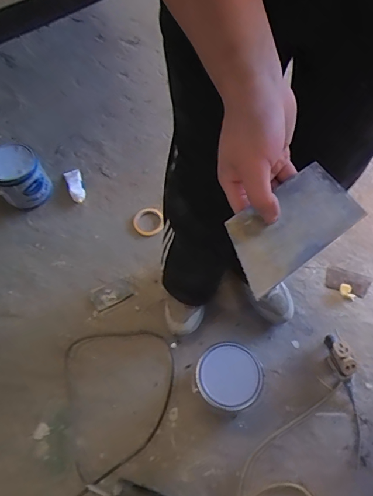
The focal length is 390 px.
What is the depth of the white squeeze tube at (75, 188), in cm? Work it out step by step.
Opposite edges: (70, 170), (81, 203)
Physical size ≈ 11.4 cm
Apparent size = √((81 − 70)² + (203 − 170)²) = 35 px
Distance from the camera = focal length × physical size ÷ apparent size = 390 × 11.4 ÷ 35 = 127.0 cm
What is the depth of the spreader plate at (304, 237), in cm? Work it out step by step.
Opposite edges: (242, 270), (345, 190)
Physical size ≈ 12.4 cm
Apparent size = √((345 − 242)² + (270 − 190)²) = 130 px
Distance from the camera = focal length × physical size ÷ apparent size = 390 × 12.4 ÷ 130 = 37.2 cm
